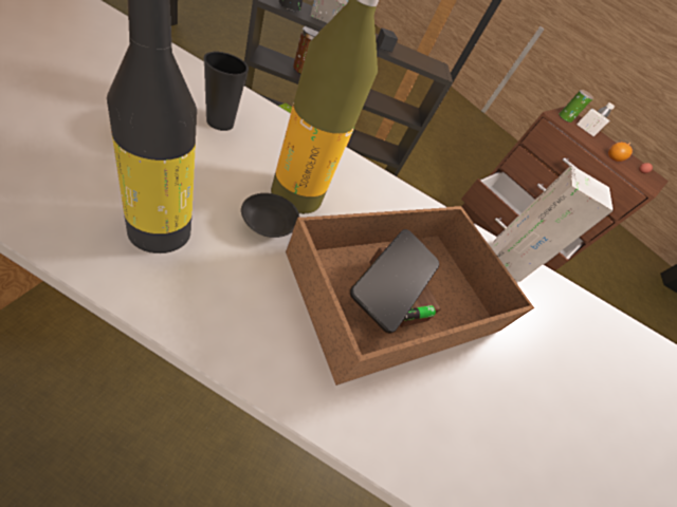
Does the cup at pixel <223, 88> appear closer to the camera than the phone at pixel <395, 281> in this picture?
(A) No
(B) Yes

(A) No

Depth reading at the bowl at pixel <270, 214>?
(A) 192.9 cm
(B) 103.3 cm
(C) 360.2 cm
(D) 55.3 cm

(D) 55.3 cm

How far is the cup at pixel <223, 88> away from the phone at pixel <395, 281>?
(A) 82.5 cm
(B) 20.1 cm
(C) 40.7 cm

(C) 40.7 cm

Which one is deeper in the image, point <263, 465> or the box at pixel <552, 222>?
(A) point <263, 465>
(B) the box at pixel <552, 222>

(A) point <263, 465>

